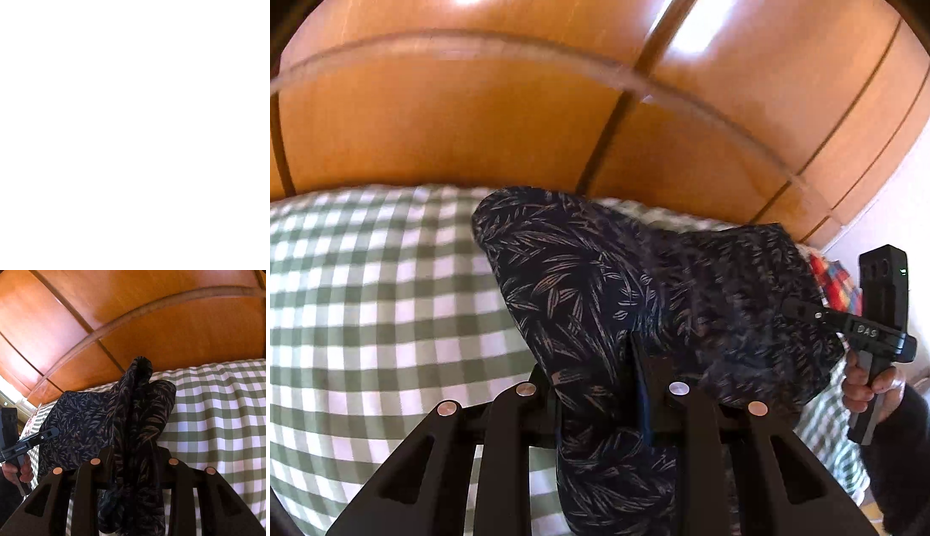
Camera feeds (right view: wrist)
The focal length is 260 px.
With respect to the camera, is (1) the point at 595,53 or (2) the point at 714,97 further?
(2) the point at 714,97

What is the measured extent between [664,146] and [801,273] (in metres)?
0.192

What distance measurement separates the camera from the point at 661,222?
0.986 feet

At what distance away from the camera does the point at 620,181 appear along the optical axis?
0.289 metres

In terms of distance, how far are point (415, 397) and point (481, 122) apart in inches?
8.04

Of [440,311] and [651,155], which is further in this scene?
[651,155]

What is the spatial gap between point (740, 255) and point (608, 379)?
14.9 cm

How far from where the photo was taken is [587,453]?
3.05 inches

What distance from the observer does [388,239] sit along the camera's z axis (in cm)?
14.8

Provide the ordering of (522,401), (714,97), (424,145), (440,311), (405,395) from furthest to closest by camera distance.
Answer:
(714,97)
(424,145)
(440,311)
(405,395)
(522,401)

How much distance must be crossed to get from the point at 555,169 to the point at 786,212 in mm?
521

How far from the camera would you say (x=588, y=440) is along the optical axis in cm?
8.0

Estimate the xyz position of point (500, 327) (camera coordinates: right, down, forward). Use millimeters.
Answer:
(-62, 37, 151)

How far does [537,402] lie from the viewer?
0.236ft

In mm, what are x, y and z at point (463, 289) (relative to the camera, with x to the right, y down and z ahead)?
(-90, 14, 155)

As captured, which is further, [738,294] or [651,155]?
[651,155]

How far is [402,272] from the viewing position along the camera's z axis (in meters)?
0.141

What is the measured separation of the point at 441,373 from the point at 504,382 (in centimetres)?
3.8

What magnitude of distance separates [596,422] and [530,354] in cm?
7.7

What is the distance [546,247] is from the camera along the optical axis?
4.38 inches

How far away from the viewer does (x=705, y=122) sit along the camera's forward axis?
0.245 metres

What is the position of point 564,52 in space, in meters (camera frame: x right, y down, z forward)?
(-0.028, -0.165, 0.147)

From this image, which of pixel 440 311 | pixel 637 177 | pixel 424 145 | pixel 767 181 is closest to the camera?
pixel 440 311
